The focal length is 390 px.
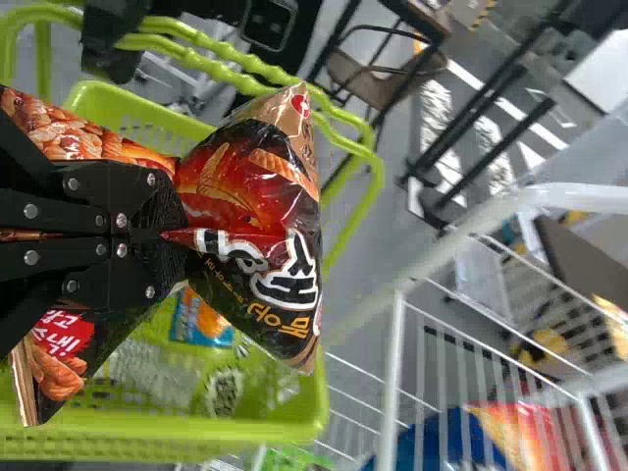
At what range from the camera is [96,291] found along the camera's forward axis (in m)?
0.12

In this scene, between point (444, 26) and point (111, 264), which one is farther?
point (444, 26)

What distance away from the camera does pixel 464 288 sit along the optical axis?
6.424 feet

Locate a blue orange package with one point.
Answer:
(201, 319)

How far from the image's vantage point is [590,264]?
3.954 ft

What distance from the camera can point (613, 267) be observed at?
128.9 cm

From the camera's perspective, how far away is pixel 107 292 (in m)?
0.12

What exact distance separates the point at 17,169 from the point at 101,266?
3.5cm

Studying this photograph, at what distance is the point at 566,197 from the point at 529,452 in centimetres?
24.9

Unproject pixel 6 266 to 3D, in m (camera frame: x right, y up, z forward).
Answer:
(-0.075, -0.008, 0.092)

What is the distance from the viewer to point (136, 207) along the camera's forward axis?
0.13 m

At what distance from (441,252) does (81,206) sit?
296 millimetres

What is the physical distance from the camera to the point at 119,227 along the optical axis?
0.412 feet

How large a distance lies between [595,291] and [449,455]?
0.97m

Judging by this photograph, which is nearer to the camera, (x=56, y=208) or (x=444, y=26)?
(x=56, y=208)

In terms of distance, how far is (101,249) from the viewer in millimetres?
119

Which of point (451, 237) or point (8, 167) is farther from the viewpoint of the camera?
point (451, 237)

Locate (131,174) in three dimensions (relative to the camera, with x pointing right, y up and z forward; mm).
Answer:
(-63, 20, 131)
